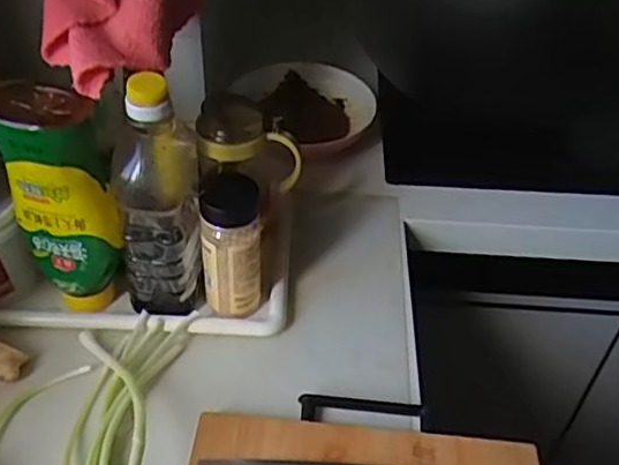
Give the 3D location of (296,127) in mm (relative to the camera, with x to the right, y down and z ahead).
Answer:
(-19, -160, 1070)

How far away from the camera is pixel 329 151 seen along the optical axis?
0.939 m

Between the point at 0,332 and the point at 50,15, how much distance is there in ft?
1.037

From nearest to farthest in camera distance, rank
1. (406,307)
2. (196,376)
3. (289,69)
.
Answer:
(196,376) < (406,307) < (289,69)

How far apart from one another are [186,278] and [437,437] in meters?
0.282

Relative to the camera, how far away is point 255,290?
715mm

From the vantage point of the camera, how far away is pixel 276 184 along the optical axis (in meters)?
0.831

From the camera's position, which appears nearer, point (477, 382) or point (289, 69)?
point (289, 69)

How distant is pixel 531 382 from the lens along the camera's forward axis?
1.219 meters

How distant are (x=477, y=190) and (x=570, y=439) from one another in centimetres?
65.3

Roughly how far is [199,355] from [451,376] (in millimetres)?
654

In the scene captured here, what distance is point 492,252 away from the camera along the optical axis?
914 millimetres

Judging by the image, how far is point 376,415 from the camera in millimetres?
656

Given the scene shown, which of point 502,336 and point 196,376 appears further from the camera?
point 502,336

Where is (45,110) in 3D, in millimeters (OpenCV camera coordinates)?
(-221, -102, 582)

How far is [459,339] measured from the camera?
44.58 inches

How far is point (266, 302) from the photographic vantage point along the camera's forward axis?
2.402ft

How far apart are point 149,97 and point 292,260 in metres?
0.291

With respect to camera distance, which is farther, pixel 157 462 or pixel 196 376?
pixel 196 376

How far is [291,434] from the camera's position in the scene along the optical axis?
2.014ft

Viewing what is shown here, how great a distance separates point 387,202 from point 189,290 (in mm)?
314

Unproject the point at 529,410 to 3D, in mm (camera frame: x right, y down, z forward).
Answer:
(397, 320, 1276)

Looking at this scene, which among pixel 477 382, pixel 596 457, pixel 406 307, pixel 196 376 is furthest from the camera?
pixel 596 457
